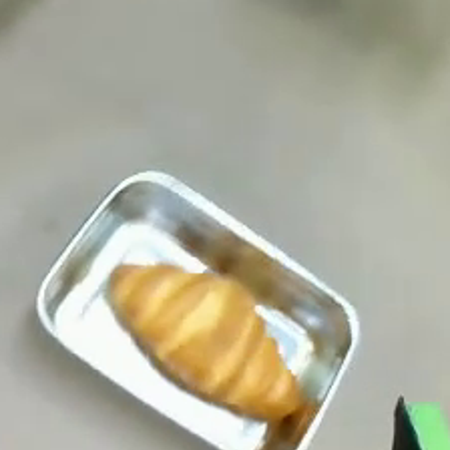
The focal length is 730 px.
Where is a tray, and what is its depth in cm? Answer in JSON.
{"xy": [149, 219], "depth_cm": 50.1}
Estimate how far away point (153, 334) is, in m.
0.451
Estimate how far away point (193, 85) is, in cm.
56.9
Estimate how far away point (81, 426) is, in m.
0.448
